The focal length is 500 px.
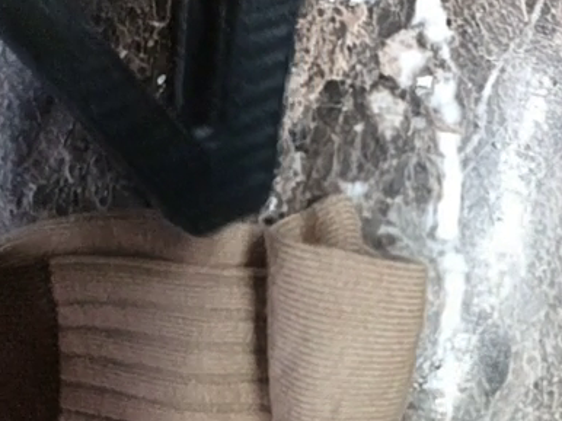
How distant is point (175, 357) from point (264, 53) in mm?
64

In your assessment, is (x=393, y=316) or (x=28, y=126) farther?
(x=28, y=126)

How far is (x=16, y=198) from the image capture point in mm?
114

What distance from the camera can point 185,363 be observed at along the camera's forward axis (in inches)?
3.92

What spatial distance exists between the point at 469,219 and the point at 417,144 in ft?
0.067

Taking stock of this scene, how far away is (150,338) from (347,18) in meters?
0.085

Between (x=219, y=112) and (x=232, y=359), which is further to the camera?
(x=232, y=359)

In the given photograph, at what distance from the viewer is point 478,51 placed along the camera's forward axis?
10.9 centimetres

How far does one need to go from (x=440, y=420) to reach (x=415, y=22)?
9.3cm

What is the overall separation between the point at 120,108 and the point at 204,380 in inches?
2.35

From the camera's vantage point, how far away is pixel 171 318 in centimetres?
10.1

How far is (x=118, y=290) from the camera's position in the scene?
0.336 ft

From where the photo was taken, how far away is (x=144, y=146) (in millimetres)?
67

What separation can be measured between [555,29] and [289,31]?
8.0 cm

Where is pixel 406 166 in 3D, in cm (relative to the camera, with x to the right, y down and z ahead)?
(2.8, -1.0, 10.7)

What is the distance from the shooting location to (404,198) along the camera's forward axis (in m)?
0.107

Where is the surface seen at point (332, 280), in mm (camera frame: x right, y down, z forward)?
(9, 12, 83)

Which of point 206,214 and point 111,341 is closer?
point 206,214

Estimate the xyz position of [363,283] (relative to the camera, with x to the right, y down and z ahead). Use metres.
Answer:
(0.014, 0.012, 0.082)

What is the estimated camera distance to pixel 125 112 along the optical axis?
0.065 m

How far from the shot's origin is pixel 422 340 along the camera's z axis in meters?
0.104
